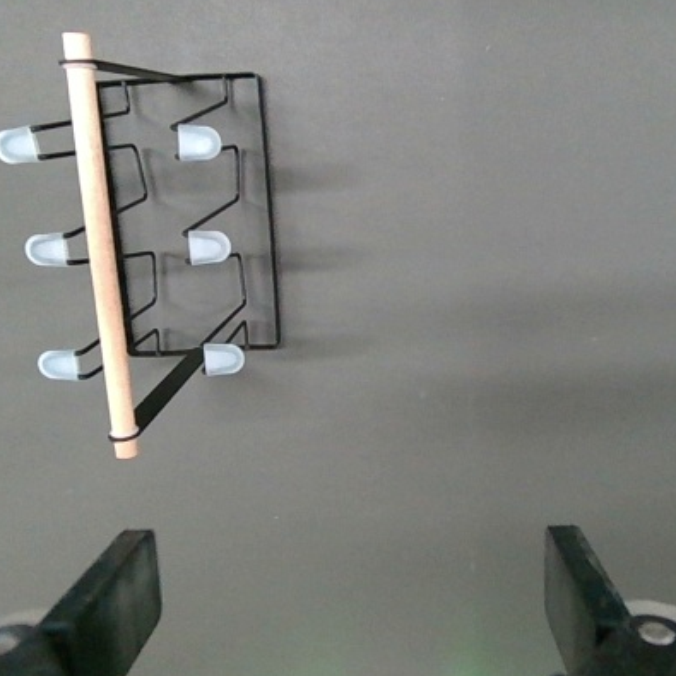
Input: What's the sideways correction so the jaws line up with the wooden rod handle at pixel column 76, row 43 (inches)?
Output: left by 6.4 inches
Input: how far till the fingertips are even with the wooden rod handle
[inches]
Output: 8.1 inches
Input: Gripper vs the wooden rod handle in the camera picture: move up or move down to point straight at it?
Output: up
